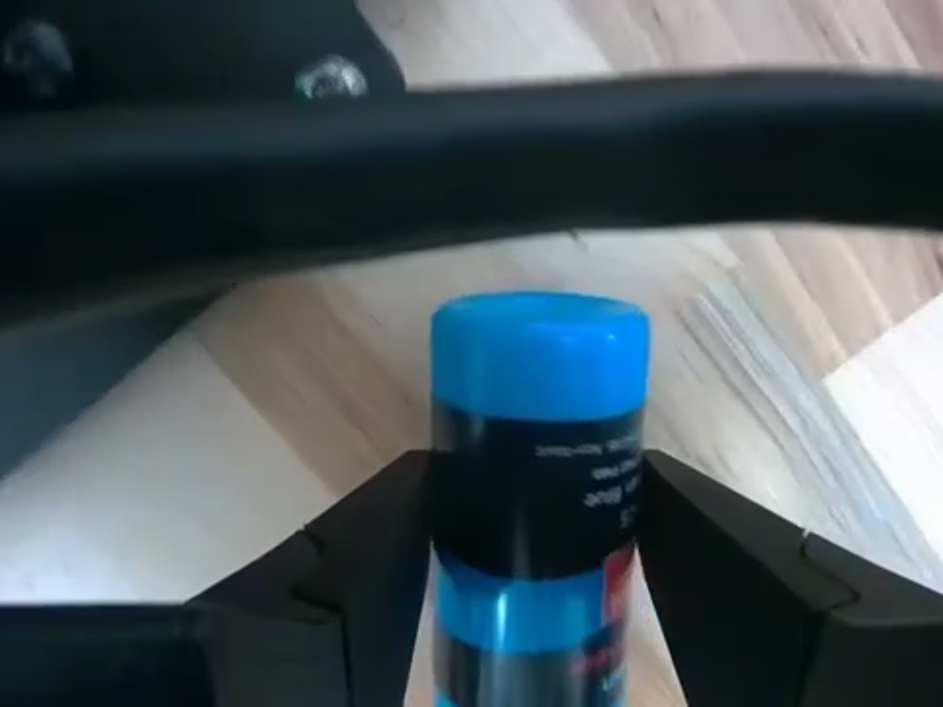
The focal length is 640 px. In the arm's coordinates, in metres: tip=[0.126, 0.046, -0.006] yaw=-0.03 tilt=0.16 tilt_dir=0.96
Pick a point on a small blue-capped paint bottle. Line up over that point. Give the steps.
Small blue-capped paint bottle: at (537, 472)
Where the gripper would land: (546, 470)
Error right in the image ≈ -0.004 m
Error up in the image ≈ 0.008 m
Image right, in the arm's axes = (cos(yaw), sin(yaw)) = (cos(-0.03), sin(-0.03)) = (1.000, -0.030)
Image up, in the arm's axes = (-sin(yaw), cos(yaw)) = (0.030, 1.000)
Move = error right * image right + error up * image up = -0.004 * (1.000, -0.030) + 0.008 * (0.030, 1.000) = (-0.004, 0.008) m
Target = tip + move = (0.126, 0.046) + (-0.004, 0.008) = (0.122, 0.054) m
Length of the move = sqrt((-0.004)^2 + 0.008^2) = 0.009 m
Lined up before moving (within 0.02 m)? 0.009 < 0.02, so yes
